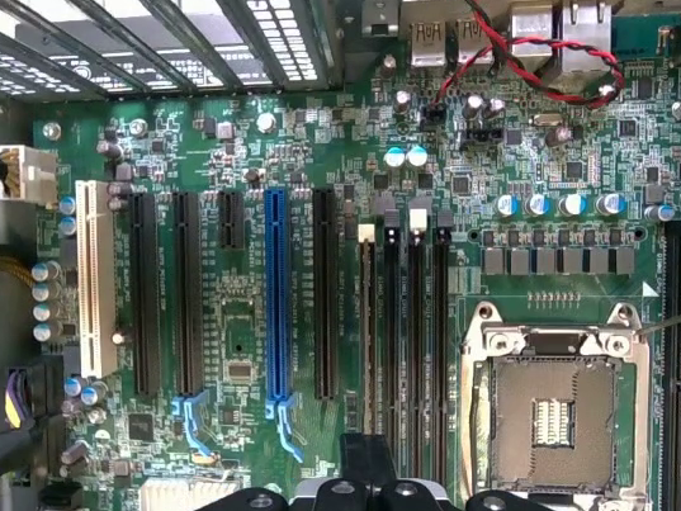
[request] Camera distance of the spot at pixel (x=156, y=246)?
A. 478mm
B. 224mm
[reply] B
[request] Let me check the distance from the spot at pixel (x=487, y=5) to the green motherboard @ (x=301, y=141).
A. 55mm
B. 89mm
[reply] B
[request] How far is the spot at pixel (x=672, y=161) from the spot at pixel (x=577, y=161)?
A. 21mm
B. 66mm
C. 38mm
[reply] C
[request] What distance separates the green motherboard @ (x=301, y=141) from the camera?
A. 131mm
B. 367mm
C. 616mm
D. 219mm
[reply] D
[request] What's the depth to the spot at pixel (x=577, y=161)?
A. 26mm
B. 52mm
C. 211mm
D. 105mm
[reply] C
